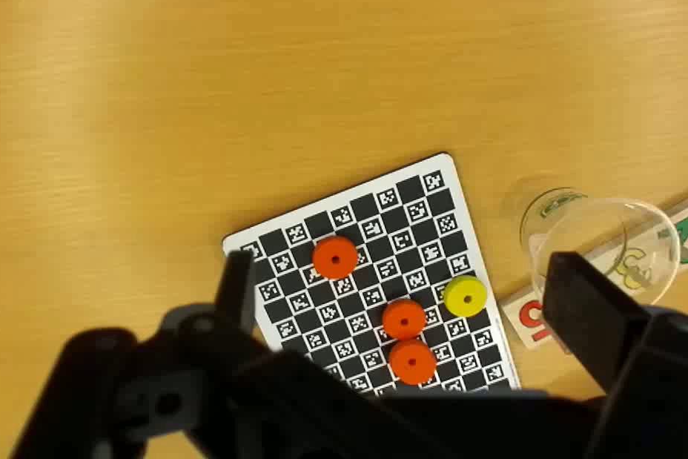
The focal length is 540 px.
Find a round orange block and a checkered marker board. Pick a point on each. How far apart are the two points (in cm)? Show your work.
Round orange block: pixel (335, 252), depth ≈ 45.0 cm
Checkered marker board: pixel (401, 213), depth ≈ 44.8 cm
Offset in the image plane ≈ 6.3 cm
Depth offset = 45.0 - 44.8 = 0.2 cm
Distance = √(offset in the image plane² + depth offset²) = √(6.3² + 0.2²) = 6.3 cm
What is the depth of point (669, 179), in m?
0.449
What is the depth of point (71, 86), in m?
0.426
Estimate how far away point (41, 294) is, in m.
0.485
